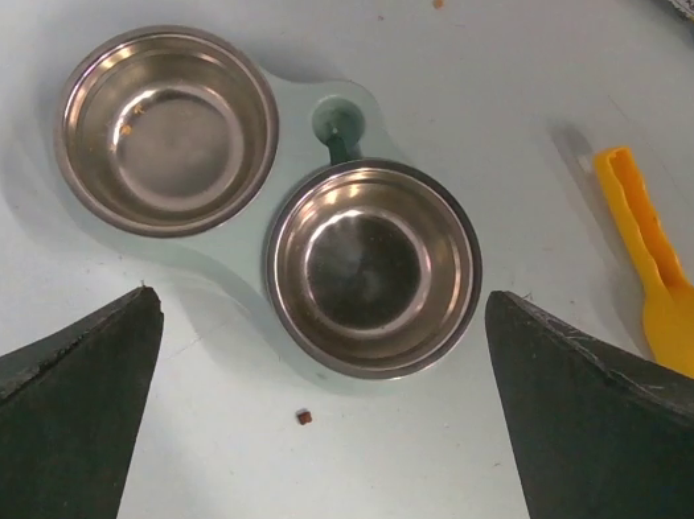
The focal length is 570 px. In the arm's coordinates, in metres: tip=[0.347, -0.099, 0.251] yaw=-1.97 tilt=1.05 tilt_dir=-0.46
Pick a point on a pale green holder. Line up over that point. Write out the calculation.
Pale green holder: pixel (298, 99)
Where the gripper would land: (290, 315)
Gap right in the picture ≈ 0.005 m
Gap up in the picture ≈ 0.133 m
Picture right, in the arm's axes = (cos(yaw), sin(yaw)) = (cos(-1.97), sin(-1.97)) = (-0.389, -0.921)
Picture up, in the arm's axes = (-sin(yaw), cos(yaw)) = (0.921, -0.389)
Move = gap right · picture right + gap up · picture up = 0.005 · (-0.389, -0.921) + 0.133 · (0.921, -0.389) = (0.121, -0.056) m
Goal = tip + move = (0.347, -0.099) + (0.121, -0.056) = (0.468, -0.155) m
Length of the move = √(0.121² + (-0.056)²) = 0.133 m
Lined up before moving (within 0.02 m)? 0.133 ≥ 0.02, so no
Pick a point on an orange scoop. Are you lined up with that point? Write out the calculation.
Orange scoop: pixel (674, 292)
Where the gripper would land: (290, 315)
Gap right in the picture ≈ 0.273 m
Gap up in the picture ≈ 0.016 m
Picture right, in the arm's axes = (cos(yaw), sin(yaw)) = (cos(-1.97), sin(-1.97)) = (-0.389, -0.921)
Picture up, in the arm's axes = (-sin(yaw), cos(yaw)) = (0.921, -0.389)
Move = gap right · picture right + gap up · picture up = 0.273 · (-0.389, -0.921) + 0.016 · (0.921, -0.389) = (-0.091, -0.258) m
Goal = tip + move = (0.347, -0.099) + (-0.091, -0.258) = (0.256, -0.357) m
Length of the move = √((-0.091)² + (-0.258)²) = 0.274 m
Lined up (within 0.02 m)? 0.274 ≥ 0.02, so no
